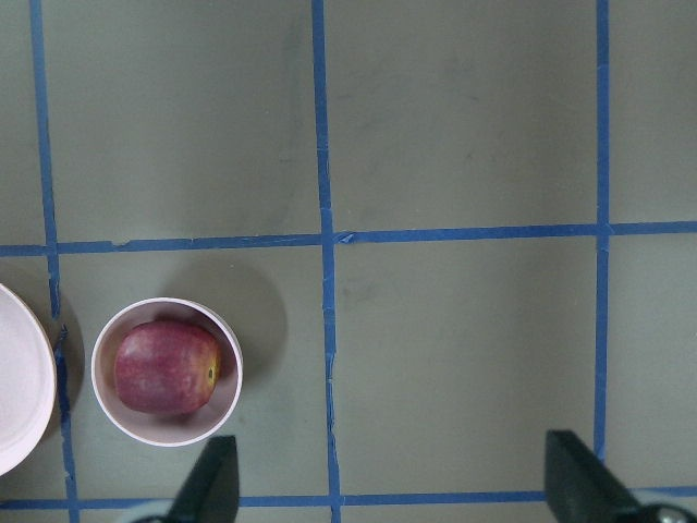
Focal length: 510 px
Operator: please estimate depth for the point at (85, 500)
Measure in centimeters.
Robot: 46.5 centimeters
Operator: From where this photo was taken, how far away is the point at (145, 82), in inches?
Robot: 17.0 inches
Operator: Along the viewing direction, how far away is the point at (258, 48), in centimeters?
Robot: 42.5 centimeters
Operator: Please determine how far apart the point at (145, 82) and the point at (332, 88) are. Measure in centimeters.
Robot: 16.0 centimeters
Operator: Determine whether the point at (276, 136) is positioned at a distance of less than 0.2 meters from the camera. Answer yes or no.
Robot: no
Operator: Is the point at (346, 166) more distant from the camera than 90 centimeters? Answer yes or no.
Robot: no
